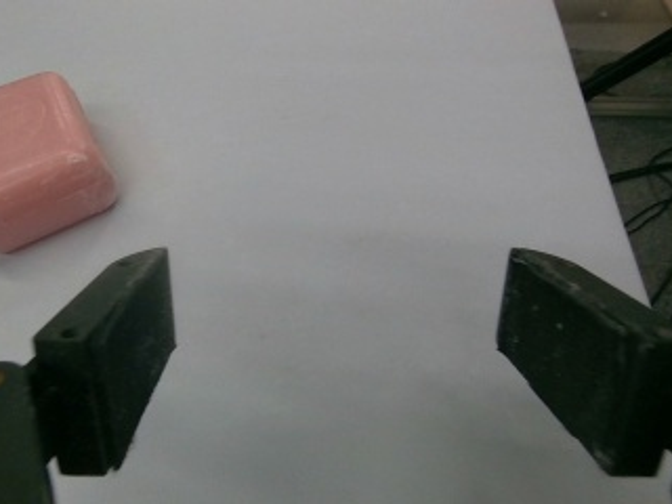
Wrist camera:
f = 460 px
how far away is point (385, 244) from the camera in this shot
The camera depth at point (385, 244) is 152 mm.
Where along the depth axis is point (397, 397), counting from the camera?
From the look of it, point (397, 397) is 121 mm from the camera.
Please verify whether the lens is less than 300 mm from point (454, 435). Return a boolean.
True
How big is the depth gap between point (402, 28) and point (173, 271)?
Point (402, 28) is farther from the camera than point (173, 271) by 90 mm.
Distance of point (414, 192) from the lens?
From the lens, point (414, 192) is about 166 mm away.
